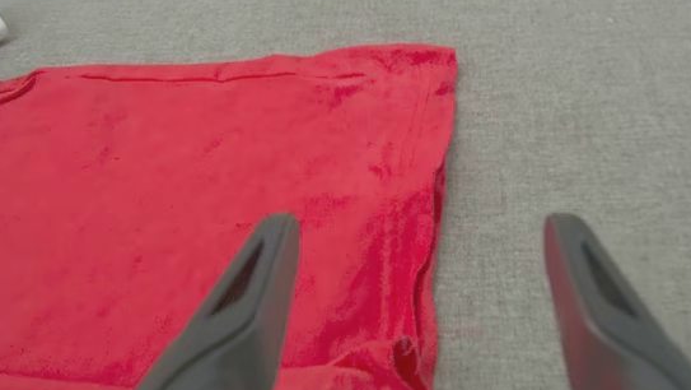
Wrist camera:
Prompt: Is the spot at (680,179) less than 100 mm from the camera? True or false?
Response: False

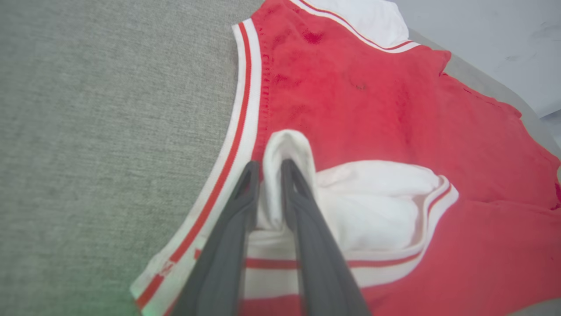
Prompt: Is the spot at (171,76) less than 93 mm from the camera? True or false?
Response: False

